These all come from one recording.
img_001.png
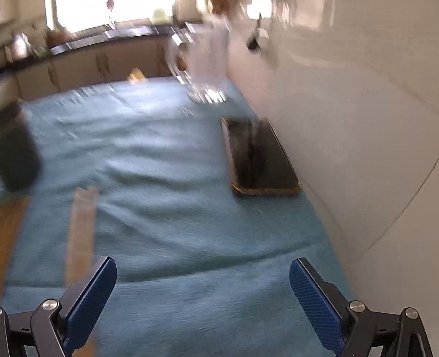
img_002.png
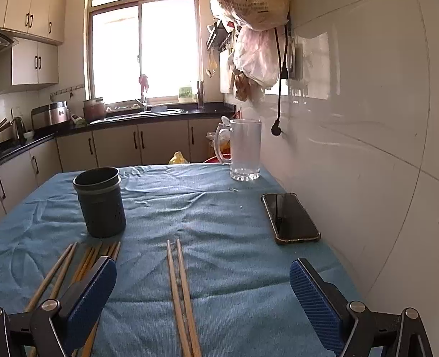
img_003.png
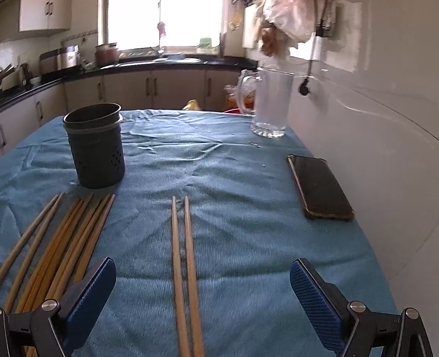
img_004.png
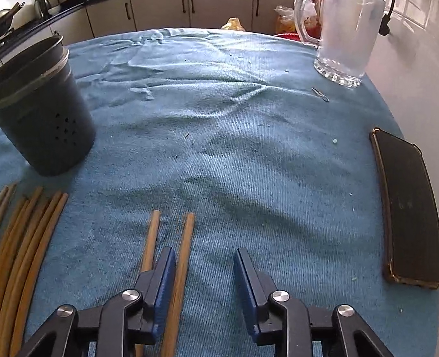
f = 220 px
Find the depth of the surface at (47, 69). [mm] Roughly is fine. 98 millimetres.
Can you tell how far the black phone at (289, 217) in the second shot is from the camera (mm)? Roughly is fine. 382 millimetres.
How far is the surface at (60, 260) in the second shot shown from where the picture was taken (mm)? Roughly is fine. 261 millimetres.
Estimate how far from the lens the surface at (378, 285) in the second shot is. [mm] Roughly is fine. 302 millimetres.
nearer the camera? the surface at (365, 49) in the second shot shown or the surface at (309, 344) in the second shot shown The surface at (309, 344) in the second shot shown.
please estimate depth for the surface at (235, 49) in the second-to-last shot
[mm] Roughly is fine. 1684 millimetres.
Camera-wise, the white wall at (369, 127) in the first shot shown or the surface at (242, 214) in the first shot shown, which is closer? The surface at (242, 214) in the first shot shown.
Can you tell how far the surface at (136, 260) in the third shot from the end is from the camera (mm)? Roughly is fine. 285 millimetres.
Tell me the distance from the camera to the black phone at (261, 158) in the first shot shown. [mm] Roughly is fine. 271 millimetres.
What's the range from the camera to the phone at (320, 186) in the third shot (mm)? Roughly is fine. 314 millimetres.
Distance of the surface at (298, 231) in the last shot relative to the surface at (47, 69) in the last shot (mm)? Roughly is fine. 198 millimetres.
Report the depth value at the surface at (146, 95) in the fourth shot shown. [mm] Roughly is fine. 218 millimetres.
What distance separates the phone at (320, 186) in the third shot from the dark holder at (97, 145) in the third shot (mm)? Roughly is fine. 318 millimetres.
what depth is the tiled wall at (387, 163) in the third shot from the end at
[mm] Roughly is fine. 306 millimetres.
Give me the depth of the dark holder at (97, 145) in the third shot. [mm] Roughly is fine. 244 millimetres.
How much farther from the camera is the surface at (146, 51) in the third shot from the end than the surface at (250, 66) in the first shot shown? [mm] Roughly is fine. 1175 millimetres.
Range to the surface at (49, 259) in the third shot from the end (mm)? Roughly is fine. 257 millimetres.
